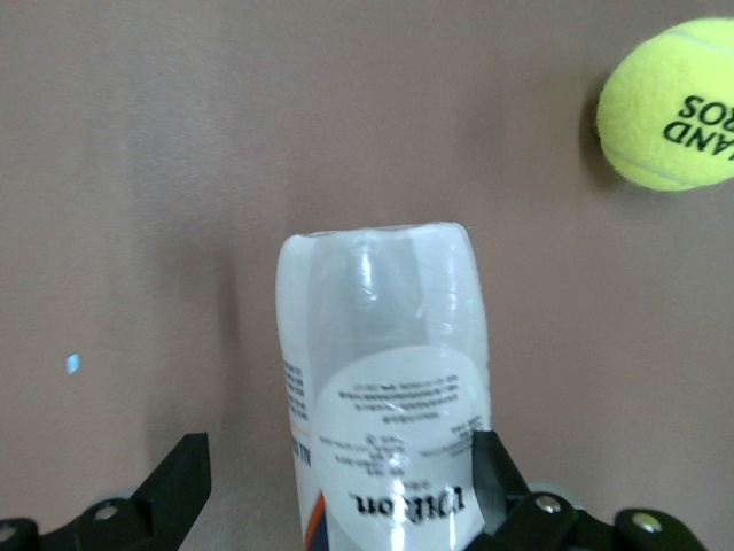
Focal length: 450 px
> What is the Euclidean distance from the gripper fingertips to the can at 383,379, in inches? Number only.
1.8
